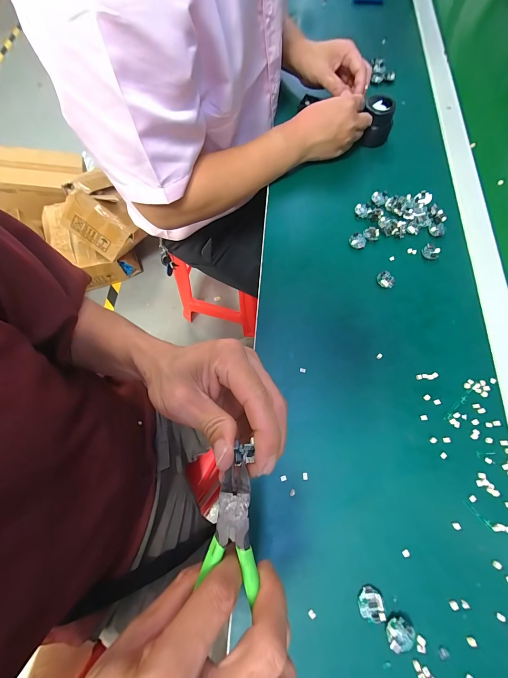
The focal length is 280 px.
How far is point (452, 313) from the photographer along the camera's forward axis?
1.219 feet

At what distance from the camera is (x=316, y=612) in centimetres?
26.3

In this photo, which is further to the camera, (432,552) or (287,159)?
(287,159)

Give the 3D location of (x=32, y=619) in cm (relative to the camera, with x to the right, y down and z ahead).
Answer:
(-17.9, 22.6, 22.3)

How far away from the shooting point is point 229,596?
15.3 cm

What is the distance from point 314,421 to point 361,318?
151 millimetres

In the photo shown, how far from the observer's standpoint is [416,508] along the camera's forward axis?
294mm

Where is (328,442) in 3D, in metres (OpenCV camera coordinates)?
(0.085, 0.118, 0.316)

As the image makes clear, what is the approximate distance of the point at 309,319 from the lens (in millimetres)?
373

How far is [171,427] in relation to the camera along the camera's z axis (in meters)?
0.474

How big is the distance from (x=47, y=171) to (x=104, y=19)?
1.191m

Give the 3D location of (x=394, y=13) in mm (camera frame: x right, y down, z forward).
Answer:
(313, -723, 615)

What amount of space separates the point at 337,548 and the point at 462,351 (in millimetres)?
276

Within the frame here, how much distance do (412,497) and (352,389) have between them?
126 mm

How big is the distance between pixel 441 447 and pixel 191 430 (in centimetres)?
36.5

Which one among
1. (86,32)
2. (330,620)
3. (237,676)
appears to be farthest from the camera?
(330,620)

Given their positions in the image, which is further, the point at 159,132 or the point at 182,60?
the point at 159,132

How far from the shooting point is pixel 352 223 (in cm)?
42.1

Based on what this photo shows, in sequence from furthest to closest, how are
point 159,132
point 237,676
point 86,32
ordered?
point 159,132
point 86,32
point 237,676

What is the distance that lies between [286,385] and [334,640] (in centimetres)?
24.0

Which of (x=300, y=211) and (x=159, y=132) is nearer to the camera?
(x=159, y=132)

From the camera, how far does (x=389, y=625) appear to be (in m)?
0.255

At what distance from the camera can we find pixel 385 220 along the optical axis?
1.350 ft
